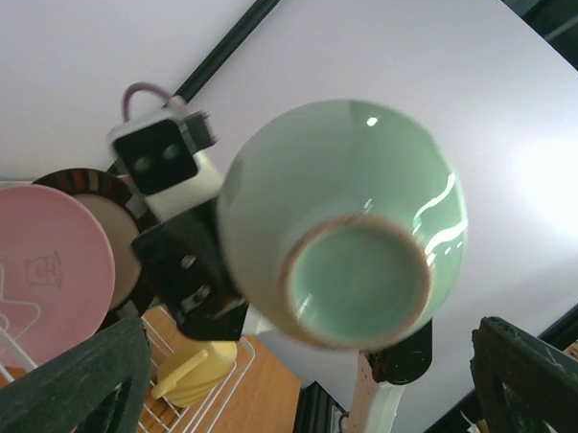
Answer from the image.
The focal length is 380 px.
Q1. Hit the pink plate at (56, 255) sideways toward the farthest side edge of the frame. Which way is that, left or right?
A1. right

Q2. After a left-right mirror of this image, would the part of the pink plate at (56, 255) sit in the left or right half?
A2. right

